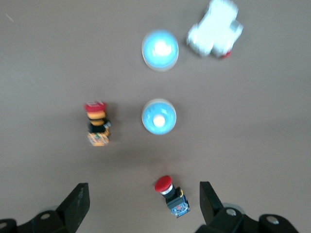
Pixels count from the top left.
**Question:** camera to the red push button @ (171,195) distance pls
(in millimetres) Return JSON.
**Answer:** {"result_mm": 359}

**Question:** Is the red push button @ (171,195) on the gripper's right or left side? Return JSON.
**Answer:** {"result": "right"}

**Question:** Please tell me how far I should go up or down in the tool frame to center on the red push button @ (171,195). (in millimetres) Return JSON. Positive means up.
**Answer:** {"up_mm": -111}

